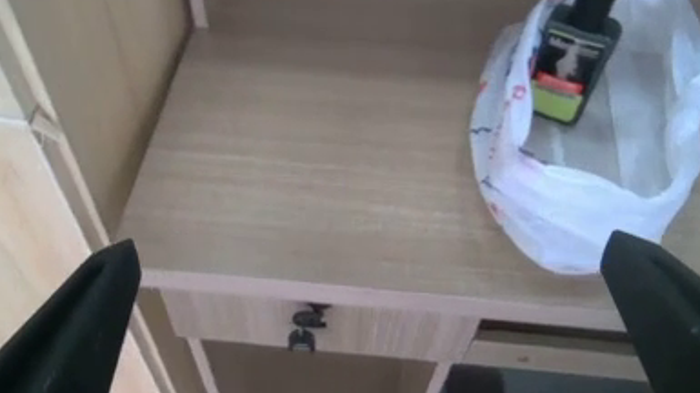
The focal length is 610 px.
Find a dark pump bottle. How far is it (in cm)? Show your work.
Position in the image: (580, 31)
Edges: (543, 32), (606, 60)
Size in the image = √((606 − 543)² + (60 − 32)²) = 69 px
Physical size ≈ 6.1 cm
Distance from the camera = focal length × physical size ÷ size in the image = 610 × 6.1 ÷ 69 = 53.9 cm
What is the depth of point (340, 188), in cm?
55.2
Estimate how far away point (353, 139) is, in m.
0.59
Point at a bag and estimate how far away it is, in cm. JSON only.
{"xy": [580, 181], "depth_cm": 43.2}
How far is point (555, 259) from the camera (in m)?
0.47
